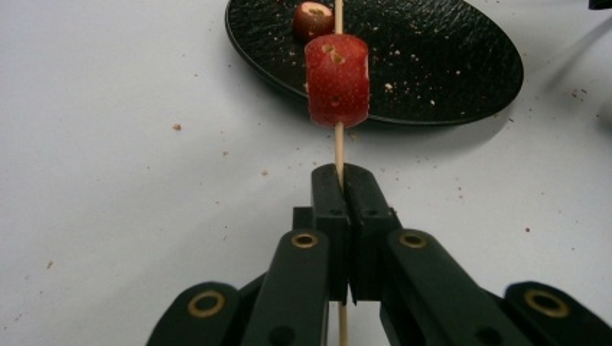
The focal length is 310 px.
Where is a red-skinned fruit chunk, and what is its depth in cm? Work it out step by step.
Position in the image: (337, 81)
Opposite edges: (335, 36), (339, 121)
Apparent size = √((339 - 335)² + (121 - 36)²) = 85 px
True size ≈ 2.4 cm
Depth = focal length · true size / apparent size = 310 · 2.4 / 85 = 8.8 cm
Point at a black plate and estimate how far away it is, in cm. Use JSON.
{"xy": [448, 65], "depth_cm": 22.3}
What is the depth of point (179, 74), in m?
0.198
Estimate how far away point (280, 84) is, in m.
0.167
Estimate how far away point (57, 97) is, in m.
0.174
